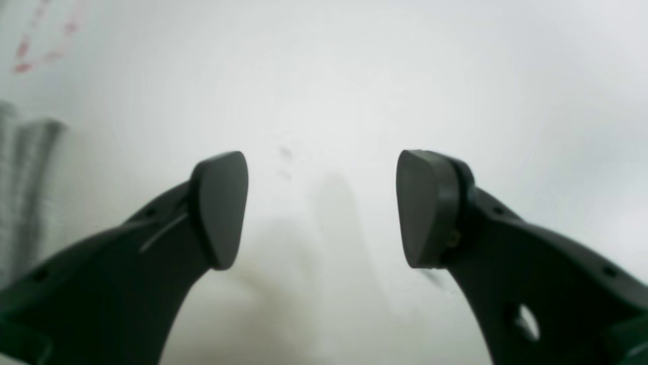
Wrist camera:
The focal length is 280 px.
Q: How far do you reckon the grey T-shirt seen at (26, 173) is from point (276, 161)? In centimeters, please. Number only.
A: 23.6
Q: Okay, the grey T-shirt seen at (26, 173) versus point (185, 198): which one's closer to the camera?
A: point (185, 198)
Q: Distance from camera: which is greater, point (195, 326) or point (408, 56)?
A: point (408, 56)
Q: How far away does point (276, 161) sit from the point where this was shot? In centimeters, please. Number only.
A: 19.5
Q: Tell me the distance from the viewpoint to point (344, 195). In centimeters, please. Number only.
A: 17.8
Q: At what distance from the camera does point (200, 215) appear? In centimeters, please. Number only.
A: 7.9
